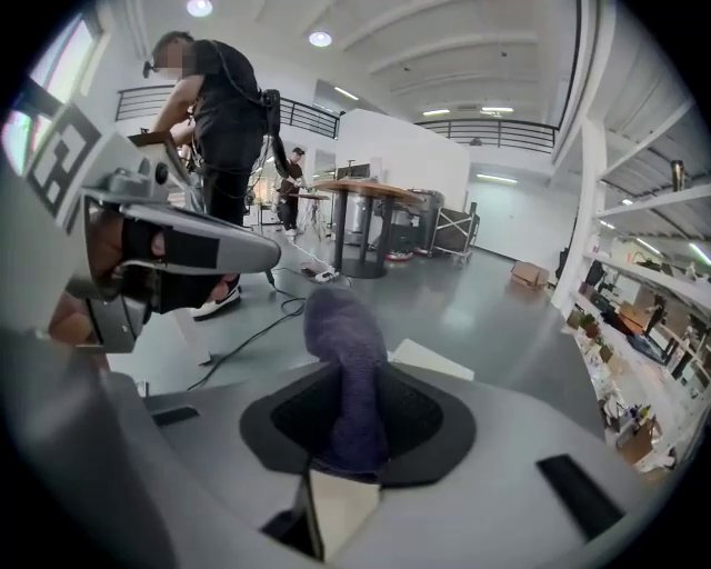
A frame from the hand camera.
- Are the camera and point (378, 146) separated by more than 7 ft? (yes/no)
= Yes
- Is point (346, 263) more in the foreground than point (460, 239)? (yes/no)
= Yes
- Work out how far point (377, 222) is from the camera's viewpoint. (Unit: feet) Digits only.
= 6.9
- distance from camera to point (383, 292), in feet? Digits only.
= 4.1
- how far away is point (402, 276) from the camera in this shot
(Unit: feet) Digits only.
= 5.3
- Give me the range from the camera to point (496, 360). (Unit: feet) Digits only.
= 2.2
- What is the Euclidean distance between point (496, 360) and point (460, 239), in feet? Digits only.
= 6.0
